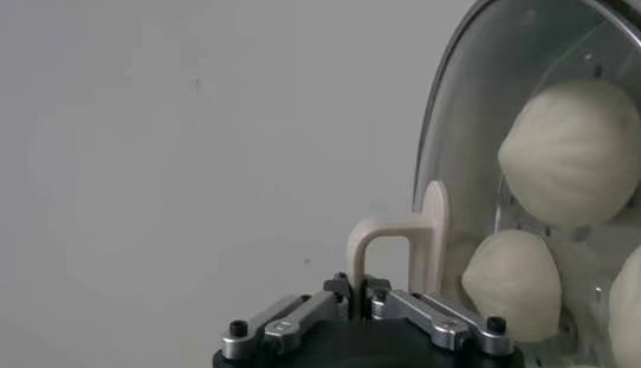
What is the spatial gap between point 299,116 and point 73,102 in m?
0.29

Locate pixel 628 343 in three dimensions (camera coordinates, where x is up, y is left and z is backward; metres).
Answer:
(-0.054, -0.105, -0.126)

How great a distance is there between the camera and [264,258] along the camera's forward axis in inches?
20.24

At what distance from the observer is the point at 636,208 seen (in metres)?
0.19

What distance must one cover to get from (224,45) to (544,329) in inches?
17.93

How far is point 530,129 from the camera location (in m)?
0.20

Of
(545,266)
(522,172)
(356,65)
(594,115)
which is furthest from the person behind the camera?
(356,65)

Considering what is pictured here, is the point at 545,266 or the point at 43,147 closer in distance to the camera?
the point at 545,266

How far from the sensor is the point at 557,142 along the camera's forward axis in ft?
0.60

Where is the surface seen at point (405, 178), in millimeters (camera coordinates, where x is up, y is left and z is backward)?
(7, -110, -499)

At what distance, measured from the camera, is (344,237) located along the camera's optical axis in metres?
0.51

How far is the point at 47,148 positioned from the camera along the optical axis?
51.3 cm

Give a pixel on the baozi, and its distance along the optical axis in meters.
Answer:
[572,149], 0.178 meters

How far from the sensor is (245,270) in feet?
1.69

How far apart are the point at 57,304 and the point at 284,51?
45.0 cm

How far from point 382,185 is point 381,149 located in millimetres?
46

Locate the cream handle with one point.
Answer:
[407,241]

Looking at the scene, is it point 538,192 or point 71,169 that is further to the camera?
point 71,169

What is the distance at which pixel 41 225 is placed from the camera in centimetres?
52.0
